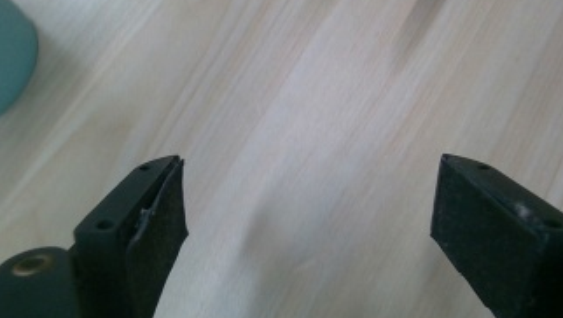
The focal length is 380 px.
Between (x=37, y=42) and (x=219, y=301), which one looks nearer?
(x=219, y=301)

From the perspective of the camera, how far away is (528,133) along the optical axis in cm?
14.1

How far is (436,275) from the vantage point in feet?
0.439

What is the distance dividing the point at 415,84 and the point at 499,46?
36mm

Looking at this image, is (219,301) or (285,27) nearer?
(219,301)

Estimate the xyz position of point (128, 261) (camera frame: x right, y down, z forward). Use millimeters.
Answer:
(-27, 18, 67)

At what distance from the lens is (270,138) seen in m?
0.154

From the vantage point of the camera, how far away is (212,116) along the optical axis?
6.30 inches

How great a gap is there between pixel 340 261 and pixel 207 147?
6.9 centimetres

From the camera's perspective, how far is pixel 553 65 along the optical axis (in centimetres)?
14.6

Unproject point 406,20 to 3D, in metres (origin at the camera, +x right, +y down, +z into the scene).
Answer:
(0.052, -0.058, 0.159)

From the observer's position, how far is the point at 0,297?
0.056m

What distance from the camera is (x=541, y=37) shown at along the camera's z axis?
0.150 metres

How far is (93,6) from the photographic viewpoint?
0.606ft

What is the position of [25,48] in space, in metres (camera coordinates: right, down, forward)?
(-0.120, -0.052, 0.173)

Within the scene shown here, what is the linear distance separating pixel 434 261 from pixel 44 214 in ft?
0.516

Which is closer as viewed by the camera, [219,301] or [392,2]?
[219,301]

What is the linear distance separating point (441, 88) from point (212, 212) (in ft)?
0.337

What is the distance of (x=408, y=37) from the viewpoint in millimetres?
157

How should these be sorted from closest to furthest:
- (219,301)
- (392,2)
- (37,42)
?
(219,301) < (392,2) < (37,42)

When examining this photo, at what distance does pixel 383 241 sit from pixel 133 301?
0.095m

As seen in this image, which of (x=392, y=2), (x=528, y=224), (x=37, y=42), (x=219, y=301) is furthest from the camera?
(x=37, y=42)
